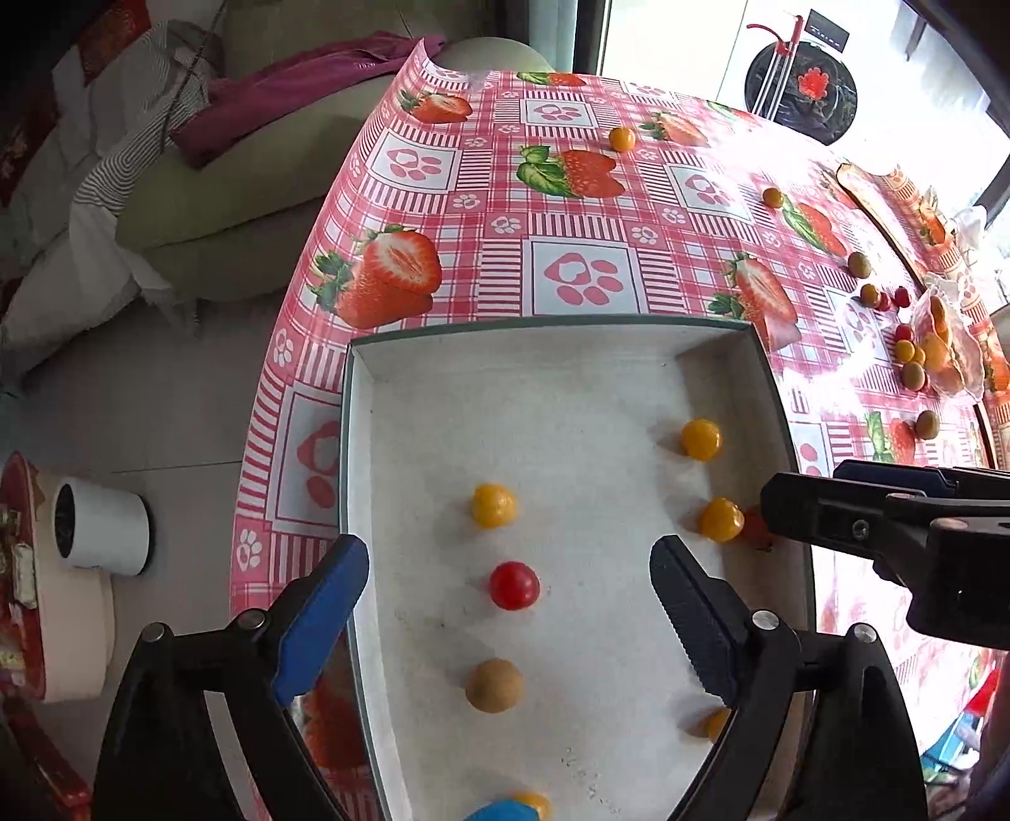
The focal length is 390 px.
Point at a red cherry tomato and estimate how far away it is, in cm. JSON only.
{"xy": [513, 585], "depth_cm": 15.1}
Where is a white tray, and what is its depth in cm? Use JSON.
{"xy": [569, 412], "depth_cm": 19.4}
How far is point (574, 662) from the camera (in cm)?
15.6
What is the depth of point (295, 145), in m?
0.48
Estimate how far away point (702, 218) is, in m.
0.25
